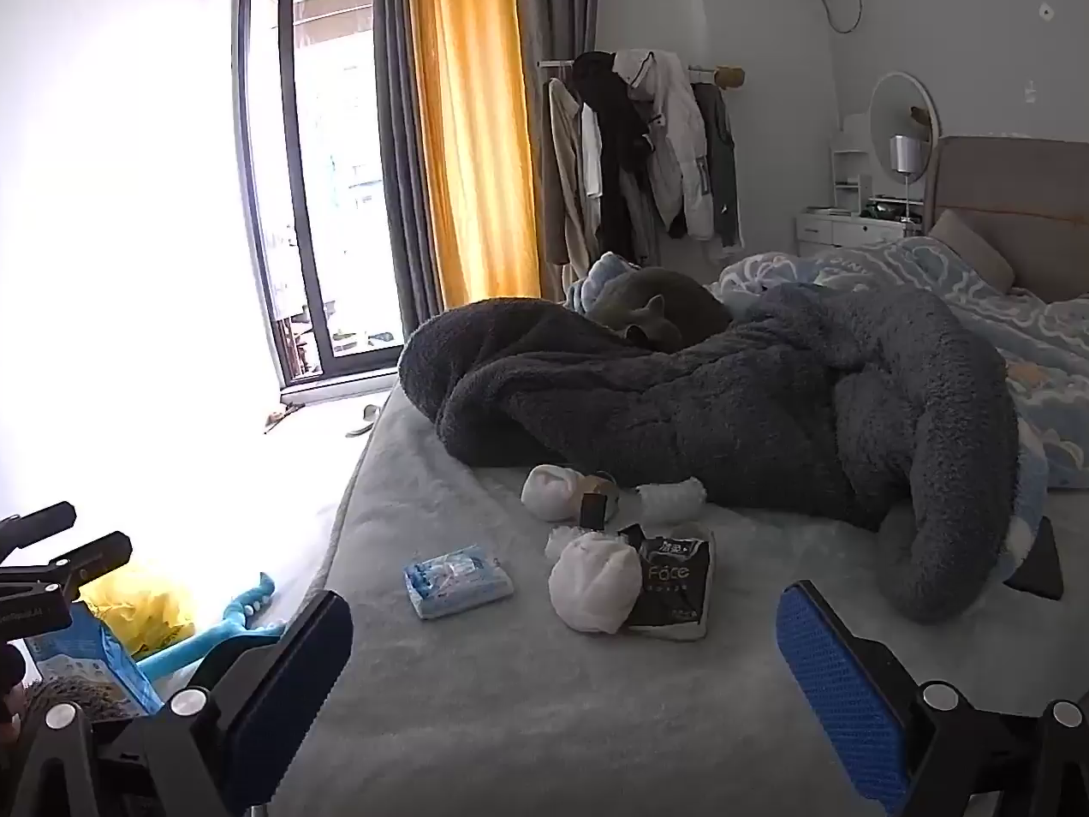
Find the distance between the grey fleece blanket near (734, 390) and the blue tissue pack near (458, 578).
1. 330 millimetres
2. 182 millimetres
1
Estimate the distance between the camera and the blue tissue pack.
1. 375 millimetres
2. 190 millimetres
1
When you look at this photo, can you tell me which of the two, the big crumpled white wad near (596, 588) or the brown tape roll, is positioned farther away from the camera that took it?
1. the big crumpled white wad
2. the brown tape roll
2
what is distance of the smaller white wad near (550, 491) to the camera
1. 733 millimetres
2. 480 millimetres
2
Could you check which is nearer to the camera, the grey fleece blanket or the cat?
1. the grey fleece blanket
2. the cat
1
